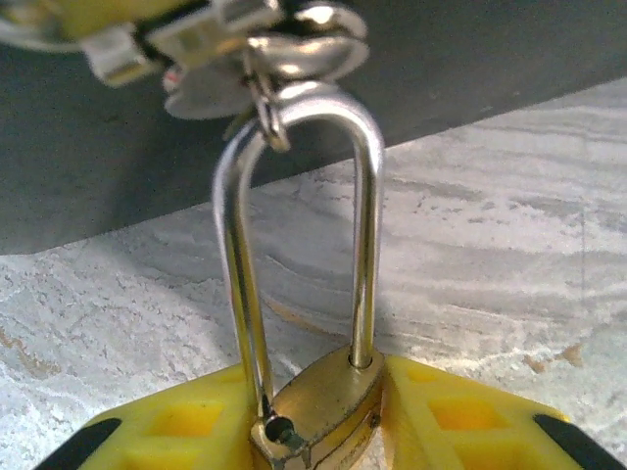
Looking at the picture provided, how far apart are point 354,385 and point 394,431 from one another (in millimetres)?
12

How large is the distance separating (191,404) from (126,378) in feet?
0.189

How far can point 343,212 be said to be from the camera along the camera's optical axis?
3.82 inches

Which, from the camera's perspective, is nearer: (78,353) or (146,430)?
(146,430)

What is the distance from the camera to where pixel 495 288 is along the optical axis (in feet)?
0.286

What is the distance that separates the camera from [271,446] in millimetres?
68

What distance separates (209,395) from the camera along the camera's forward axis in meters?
0.072

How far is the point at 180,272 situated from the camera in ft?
0.361

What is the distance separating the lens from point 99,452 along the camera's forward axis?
0.183 ft

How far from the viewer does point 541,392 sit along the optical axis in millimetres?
84

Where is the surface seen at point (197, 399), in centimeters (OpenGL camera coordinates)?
(-2.2, -3.0, -7.1)

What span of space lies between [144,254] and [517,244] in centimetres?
10.0

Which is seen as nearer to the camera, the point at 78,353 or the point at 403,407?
the point at 403,407

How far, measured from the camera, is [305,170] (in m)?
0.098

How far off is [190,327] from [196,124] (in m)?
0.067

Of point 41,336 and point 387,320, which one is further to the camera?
point 41,336

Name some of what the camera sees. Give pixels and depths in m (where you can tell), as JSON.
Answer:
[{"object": "padlock", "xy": [318, 416], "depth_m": 0.072}, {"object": "metal ring", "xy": [304, 44]}]

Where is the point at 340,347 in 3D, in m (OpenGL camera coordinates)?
(0.005, -0.026, -0.091)
